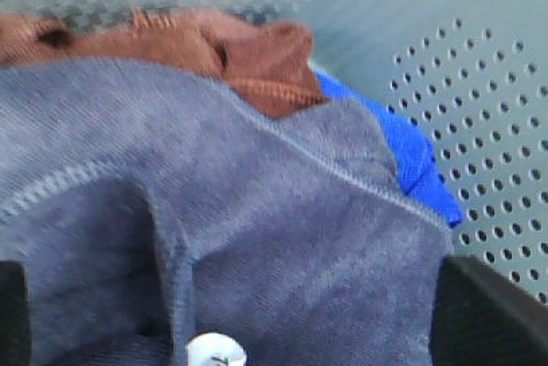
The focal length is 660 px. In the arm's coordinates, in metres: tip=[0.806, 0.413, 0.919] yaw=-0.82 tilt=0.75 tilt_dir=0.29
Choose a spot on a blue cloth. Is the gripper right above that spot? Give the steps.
Blue cloth: pixel (414, 163)
Where the gripper would land: (88, 316)
Offset right in the picture ≈ 0.156 m
Offset up in the picture ≈ 0.075 m
Picture right, in the arm's axes = (cos(yaw), sin(yaw)) = (cos(-0.82), sin(-0.82)) = (0.682, -0.731)
Picture up, in the arm's axes = (-sin(yaw), cos(yaw)) = (0.731, 0.682)
Move = offset right * picture right + offset up * picture up = 0.156 * (0.682, -0.731) + 0.075 * (0.731, 0.682) = (0.161, -0.063) m
Goal = tip + move = (0.806, 0.413) + (0.161, -0.063) = (0.967, 0.350) m
Distance to move = sqrt(0.161^2 + (-0.063)^2) = 0.173 m
Lined up (within 0.02 m)? 0.173 >= 0.02, so no
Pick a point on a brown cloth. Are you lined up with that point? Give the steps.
Brown cloth: pixel (194, 46)
Where the gripper would land: (88, 316)
Offset right in the picture ≈ 0.035 m
Offset up in the picture ≈ 0.104 m
Picture right, in the arm's axes = (cos(yaw), sin(yaw)) = (cos(-0.82), sin(-0.82)) = (0.682, -0.731)
Picture up, in the arm's axes = (-sin(yaw), cos(yaw)) = (0.731, 0.682)
Move = offset right * picture right + offset up * picture up = 0.035 * (0.682, -0.731) + 0.104 * (0.731, 0.682) = (0.100, 0.045) m
Goal = tip + move = (0.806, 0.413) + (0.100, 0.045) = (0.906, 0.458) m
Distance to move = sqrt(0.100^2 + 0.045^2) = 0.110 m
Lined up (within 0.02 m)? 0.110 >= 0.02, so no
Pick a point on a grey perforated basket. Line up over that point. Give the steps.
Grey perforated basket: pixel (501, 176)
Where the gripper would land: (88, 316)
Offset right in the picture ≈ 0.175 m
Offset up in the picture ≈ 0.063 m
Picture right, in the arm's axes = (cos(yaw), sin(yaw)) = (cos(-0.82), sin(-0.82)) = (0.682, -0.731)
Picture up, in the arm's axes = (-sin(yaw), cos(yaw)) = (0.731, 0.682)
Move = offset right * picture right + offset up * picture up = 0.175 * (0.682, -0.731) + 0.063 * (0.731, 0.682) = (0.165, -0.085) m
Goal = tip + move = (0.806, 0.413) + (0.165, -0.085) = (0.971, 0.328) m
Distance to move = sqrt(0.165^2 + (-0.085)^2) = 0.186 m
Lined up to begin with (within 0.02 m)? 0.186 >= 0.02, so no
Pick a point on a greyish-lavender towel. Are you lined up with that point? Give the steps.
Greyish-lavender towel: pixel (140, 244)
Where the gripper would land: (88, 316)
Offset right in the picture ≈ 0.013 m
Offset up in the picture ≈ 0.024 m
Picture right, in the arm's axes = (cos(yaw), sin(yaw)) = (cos(-0.82), sin(-0.82)) = (0.682, -0.731)
Picture up, in the arm's axes = (-sin(yaw), cos(yaw)) = (0.731, 0.682)
Move = offset right * picture right + offset up * picture up = 0.013 * (0.682, -0.731) + 0.024 * (0.731, 0.682) = (0.026, 0.007) m
Goal = tip + move = (0.806, 0.413) + (0.026, 0.007) = (0.832, 0.420) m
Distance to move = sqrt(0.026^2 + 0.007^2) = 0.027 m
Lined up (within 0.02 m)? 0.027 >= 0.02, so no
